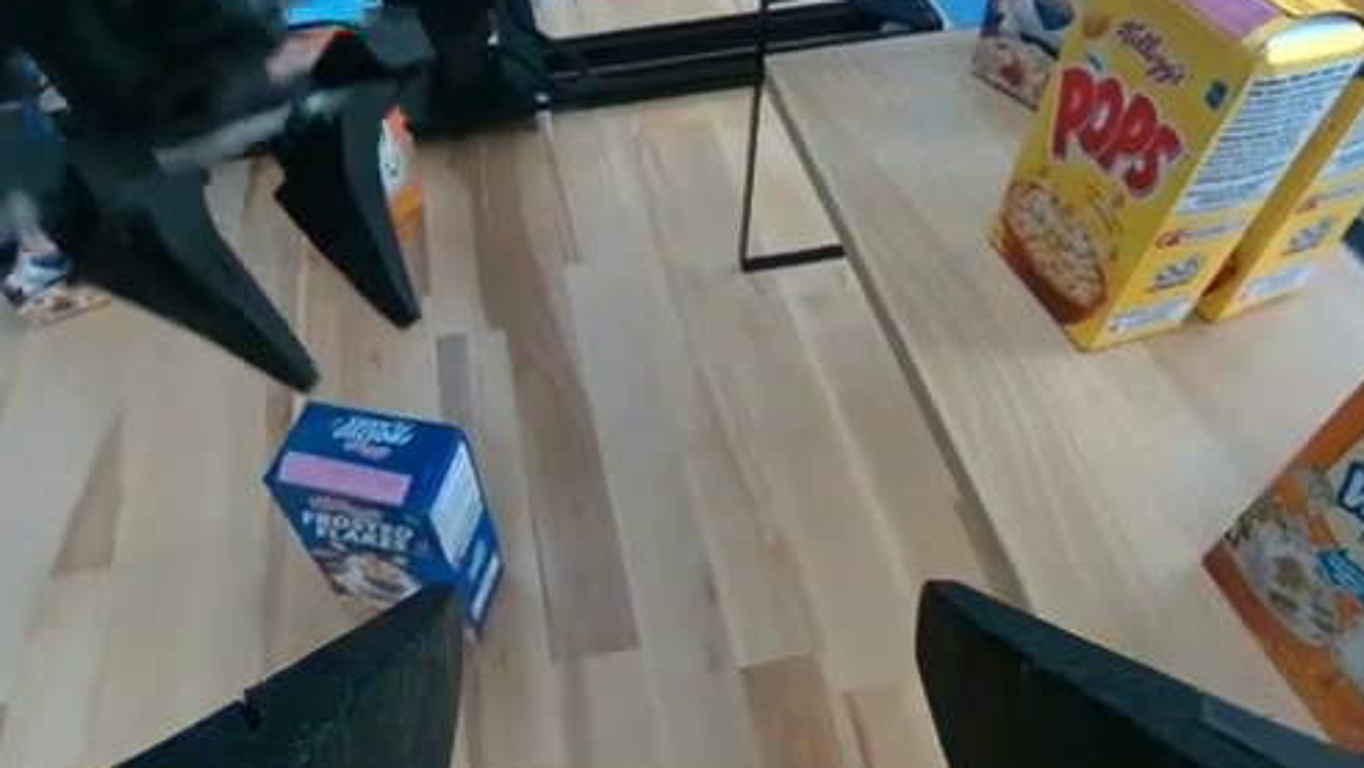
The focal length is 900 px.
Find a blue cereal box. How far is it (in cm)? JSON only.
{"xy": [372, 481], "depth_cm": 35.2}
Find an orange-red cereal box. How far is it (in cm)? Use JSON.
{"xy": [1348, 564], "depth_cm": 23.5}
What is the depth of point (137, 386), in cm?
55.6
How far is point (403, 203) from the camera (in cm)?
62.7
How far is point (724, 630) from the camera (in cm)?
44.3
